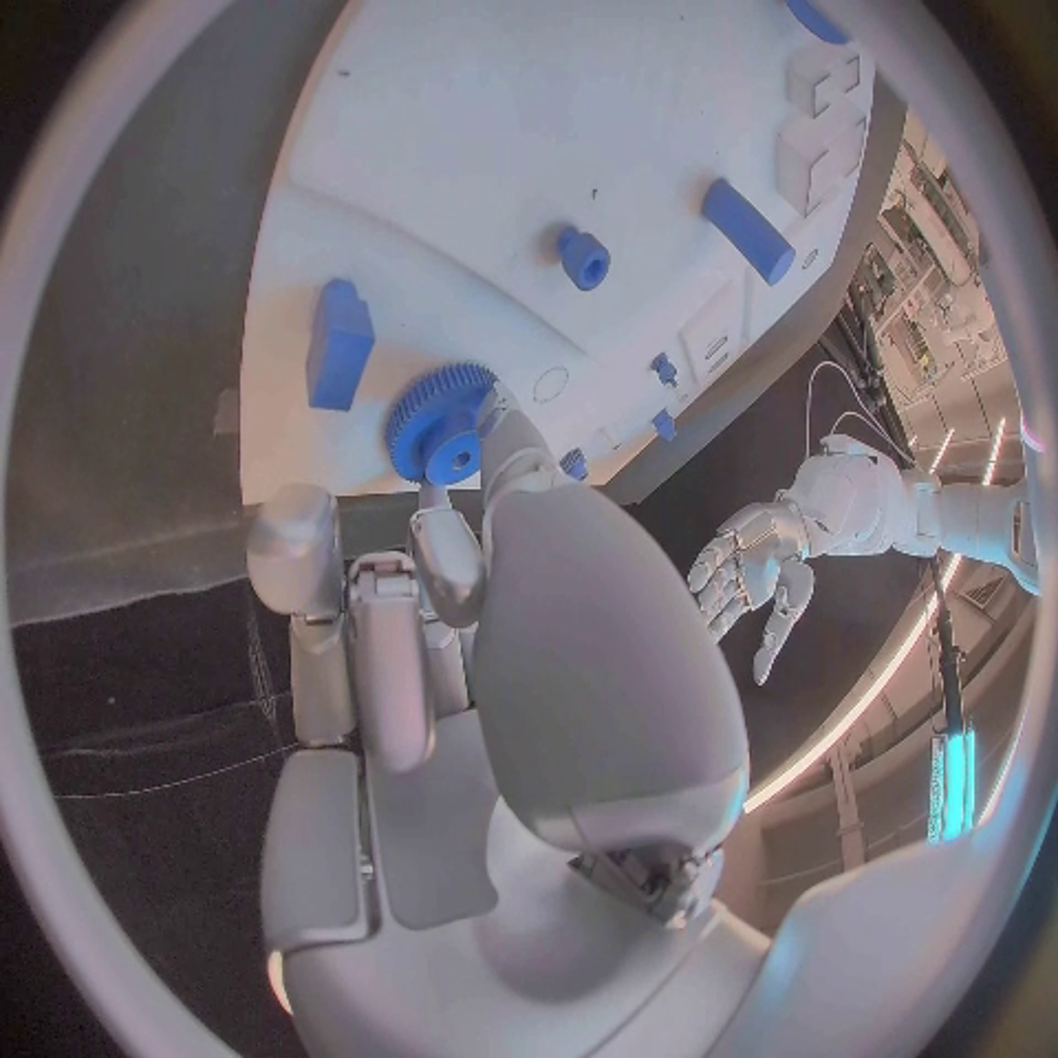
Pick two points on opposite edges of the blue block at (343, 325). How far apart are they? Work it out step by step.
True size ~ 3.0 cm
Opposite edges: (332, 408), (350, 281)
Size in the image = sqrt((350 - 332)**2 + (408 - 281)**2) = 128 px
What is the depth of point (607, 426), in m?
0.25
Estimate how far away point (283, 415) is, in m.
0.09
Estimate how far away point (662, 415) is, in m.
0.29
